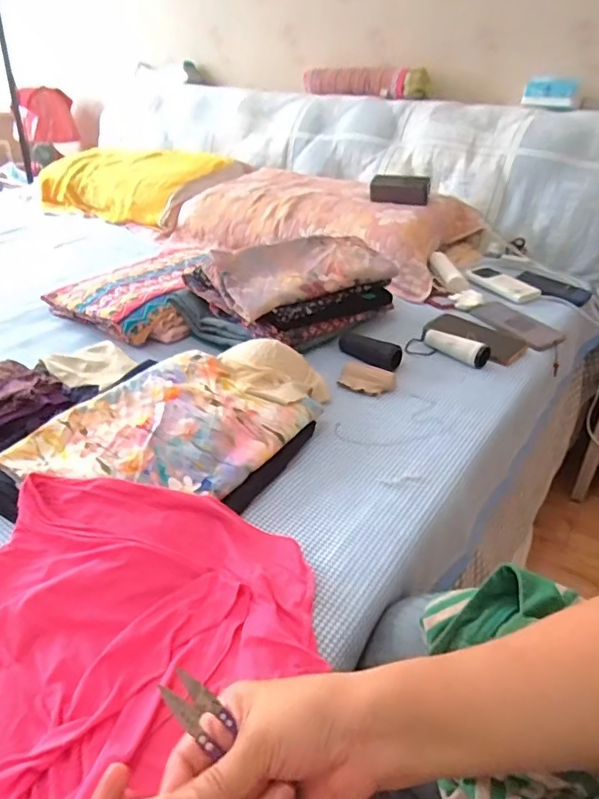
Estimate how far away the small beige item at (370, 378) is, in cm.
77.9
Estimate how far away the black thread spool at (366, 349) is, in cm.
84.5
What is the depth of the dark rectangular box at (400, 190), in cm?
119.2
